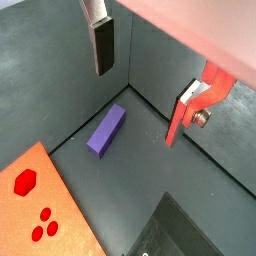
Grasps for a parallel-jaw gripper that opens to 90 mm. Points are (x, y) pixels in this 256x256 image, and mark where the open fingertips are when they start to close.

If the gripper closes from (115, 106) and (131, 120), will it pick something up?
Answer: No

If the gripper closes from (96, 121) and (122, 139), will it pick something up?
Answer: Yes

